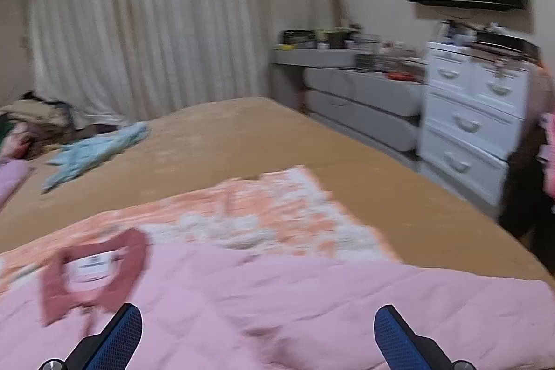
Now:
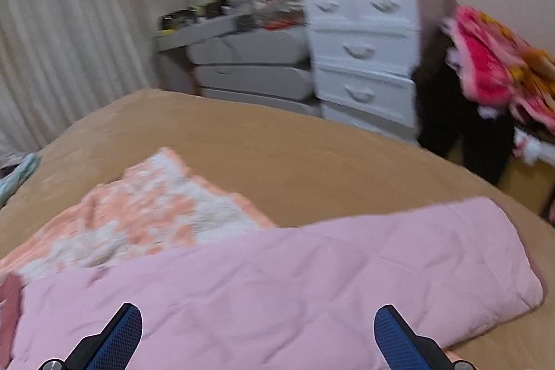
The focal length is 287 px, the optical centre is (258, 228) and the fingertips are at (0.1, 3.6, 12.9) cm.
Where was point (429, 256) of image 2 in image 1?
[502, 311]
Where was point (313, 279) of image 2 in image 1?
[432, 305]
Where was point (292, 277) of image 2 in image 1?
[419, 300]
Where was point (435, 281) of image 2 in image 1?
[502, 328]
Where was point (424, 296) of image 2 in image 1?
[494, 335]
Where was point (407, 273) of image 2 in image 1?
[487, 318]
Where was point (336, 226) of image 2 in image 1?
[446, 274]
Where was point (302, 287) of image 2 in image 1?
[425, 309]
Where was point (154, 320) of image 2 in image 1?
[321, 307]
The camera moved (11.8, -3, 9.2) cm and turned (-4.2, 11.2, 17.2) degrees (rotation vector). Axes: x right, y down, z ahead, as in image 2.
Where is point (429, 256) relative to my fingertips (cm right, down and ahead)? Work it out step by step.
Match in image 1: (502, 311)
Lens distortion: significant, but it mostly cancels in the depth
Corrected for the turn = (502, 311) rotated by (4.2, -11.2, -17.2) degrees = (425, 222)
Parallax in y = 222 - 256 = -34 px
Pixels from centre = 222 - 228 = -6 px
Depth = (focal length * move down - pixels from centre * move ahead) / parallax = (287 * (-3) - (-6) * 9.2) / (-34) = (-861 - (-55.2)) / (-34) = -805.8 / (-34) = 23.7 cm
Right of the camera ≈ 16.3 cm
Down from the camera ≈ 2.7 cm
From the fingertips = (right, down, depth) - fingertips = (16.3, 2.7, 23.7) - (0.1, 3.6, 12.9) = (16.2, -0.9, 10.8) cm
Between the fingers? no
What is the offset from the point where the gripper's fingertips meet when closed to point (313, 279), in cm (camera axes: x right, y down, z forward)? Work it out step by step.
Match in image 1: (432, 305)
Lens distortion: too large to triangulate
Estimated depth ≈ 24.1 cm
Right of the camera = (x - centre x) * depth / focal length = (313 - 258) * 24.1 / 287 = 4.6 cm
Down from the camera = (y - centre y) * depth / focal length = (279 - 228) * 24.1 / 287 = 4.3 cm
From the fingertips = (right, down, depth) - fingertips = (4.6, 4.3, 24.1) - (0.1, 3.6, 12.9) = (4.5, 0.7, 11.2) cm
Between the fingers? no
